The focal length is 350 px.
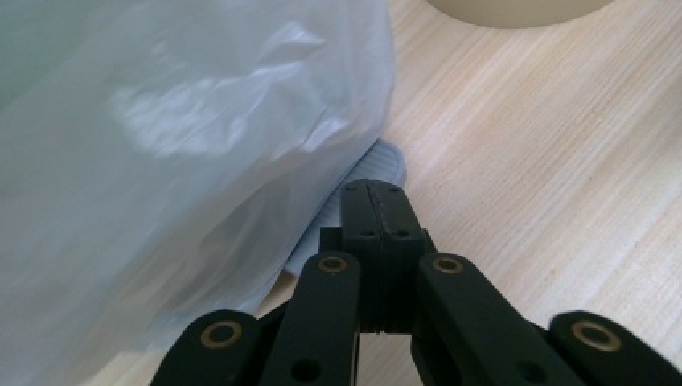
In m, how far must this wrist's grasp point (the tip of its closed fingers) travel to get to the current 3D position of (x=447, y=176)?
0.072

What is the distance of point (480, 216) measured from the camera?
0.517 ft

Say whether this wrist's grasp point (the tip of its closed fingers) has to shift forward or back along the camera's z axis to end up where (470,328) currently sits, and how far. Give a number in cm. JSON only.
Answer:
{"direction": "back", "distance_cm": 5.9}

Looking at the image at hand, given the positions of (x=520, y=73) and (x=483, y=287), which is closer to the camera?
(x=483, y=287)

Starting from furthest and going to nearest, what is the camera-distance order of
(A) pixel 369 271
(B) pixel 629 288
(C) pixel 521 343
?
1. (B) pixel 629 288
2. (A) pixel 369 271
3. (C) pixel 521 343

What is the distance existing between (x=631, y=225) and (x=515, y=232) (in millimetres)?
44

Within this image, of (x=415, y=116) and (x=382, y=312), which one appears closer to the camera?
(x=382, y=312)

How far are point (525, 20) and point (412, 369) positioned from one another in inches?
7.52

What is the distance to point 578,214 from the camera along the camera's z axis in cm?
14.7

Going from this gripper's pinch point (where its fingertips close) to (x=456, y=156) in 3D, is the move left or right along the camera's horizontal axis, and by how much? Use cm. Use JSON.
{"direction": "right", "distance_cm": 4.7}

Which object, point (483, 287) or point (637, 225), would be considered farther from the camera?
point (637, 225)

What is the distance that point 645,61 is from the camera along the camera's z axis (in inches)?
6.65

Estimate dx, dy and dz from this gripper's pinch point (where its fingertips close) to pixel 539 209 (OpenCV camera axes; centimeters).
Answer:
(7.7, 0.0, 3.9)

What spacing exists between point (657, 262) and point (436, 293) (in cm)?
12.5

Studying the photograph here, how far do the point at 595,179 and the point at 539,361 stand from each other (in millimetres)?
136

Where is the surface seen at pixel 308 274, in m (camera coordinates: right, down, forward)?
(-0.007, 0.016, 0.069)

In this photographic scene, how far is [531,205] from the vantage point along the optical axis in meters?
0.154

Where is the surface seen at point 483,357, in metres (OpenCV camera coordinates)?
(0.020, 0.023, 0.049)

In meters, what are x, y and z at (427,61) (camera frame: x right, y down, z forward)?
(0.050, -0.077, 0.203)

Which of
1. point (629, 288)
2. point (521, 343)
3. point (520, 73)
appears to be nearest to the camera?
point (521, 343)

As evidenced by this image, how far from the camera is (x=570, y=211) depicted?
0.488 feet

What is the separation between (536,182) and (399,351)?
0.315 ft

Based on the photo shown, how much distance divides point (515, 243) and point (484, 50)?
113mm

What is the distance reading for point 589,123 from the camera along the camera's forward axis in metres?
0.163

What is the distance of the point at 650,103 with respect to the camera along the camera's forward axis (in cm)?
16.0

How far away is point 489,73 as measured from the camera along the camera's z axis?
18.9 cm

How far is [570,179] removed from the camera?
0.506ft
